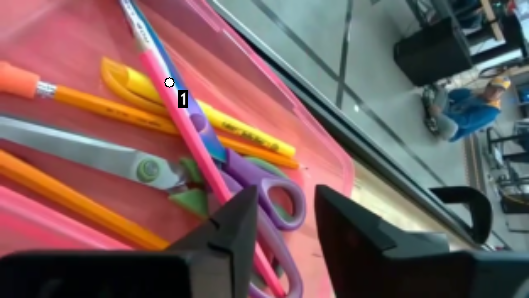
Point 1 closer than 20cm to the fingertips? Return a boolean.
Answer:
true
